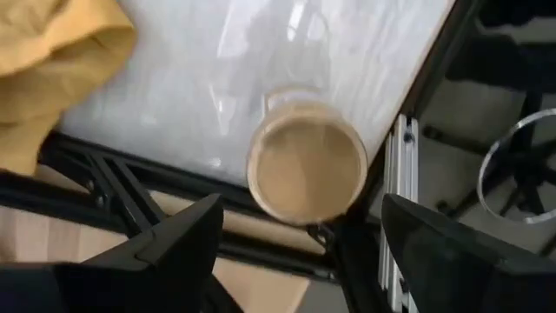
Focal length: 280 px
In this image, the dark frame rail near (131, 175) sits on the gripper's left.
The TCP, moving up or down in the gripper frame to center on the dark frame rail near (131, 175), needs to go 2.9 cm down.
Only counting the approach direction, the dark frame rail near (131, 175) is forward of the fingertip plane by 10.0 cm.
